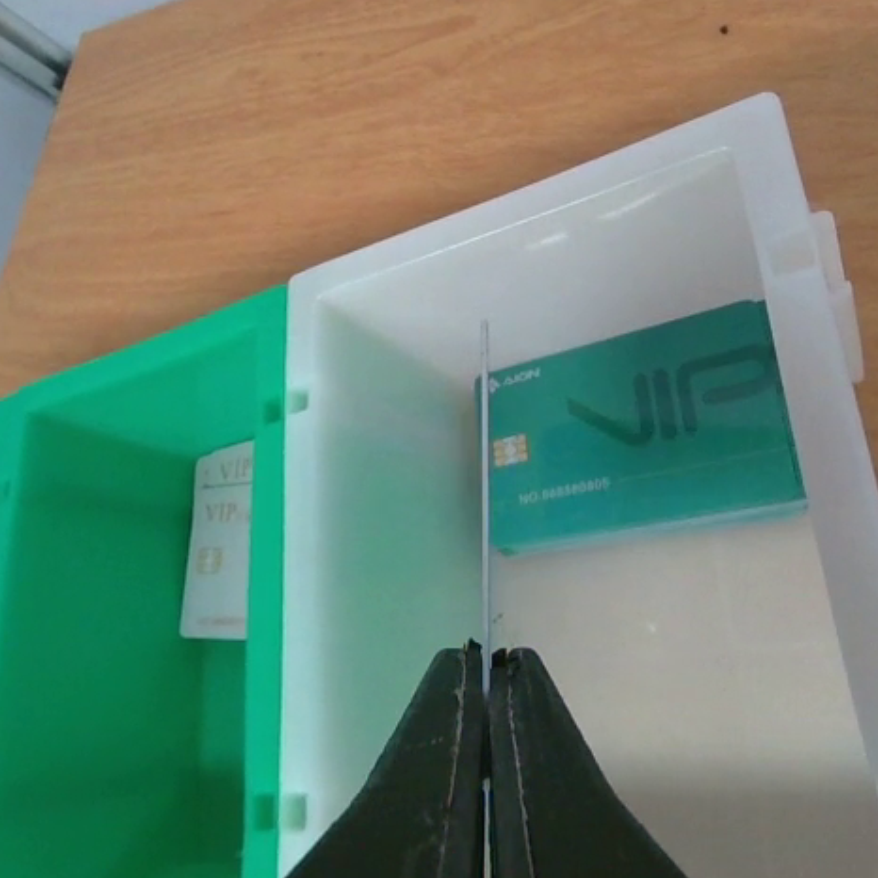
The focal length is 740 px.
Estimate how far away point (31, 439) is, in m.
0.235
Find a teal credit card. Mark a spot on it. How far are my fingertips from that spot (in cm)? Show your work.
Where the fingertips would meet: at (485, 688), depth ≈ 9.5 cm
Teal credit card: at (656, 426), depth ≈ 19.8 cm
Ahead = object depth - fingertip depth = 19.8 - 9.5 = 10.3 cm
Right of the fingertips ≈ 4.6 cm
Down from the fingertips ≈ -3.4 cm
Straight-line distance = √(ahead² + right² + down²) = √(10.3² + 4.6² + (-3.4)²) = 11.8 cm
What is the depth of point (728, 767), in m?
0.180
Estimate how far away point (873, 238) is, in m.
0.198
